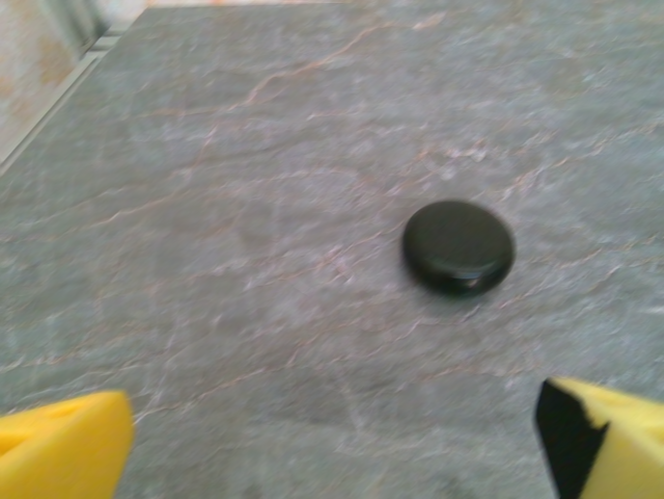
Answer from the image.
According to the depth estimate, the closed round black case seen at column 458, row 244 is 17.6 cm from the camera.
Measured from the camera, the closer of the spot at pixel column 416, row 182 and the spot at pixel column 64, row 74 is the spot at pixel column 416, row 182.
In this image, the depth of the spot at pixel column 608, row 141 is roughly 23.6 cm.
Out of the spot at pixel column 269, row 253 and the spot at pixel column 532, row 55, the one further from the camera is the spot at pixel column 532, row 55.
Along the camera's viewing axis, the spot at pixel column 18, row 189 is 25.1 cm out.
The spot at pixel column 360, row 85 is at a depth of 29.0 cm.
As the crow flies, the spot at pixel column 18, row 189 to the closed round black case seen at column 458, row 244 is 26.2 cm.
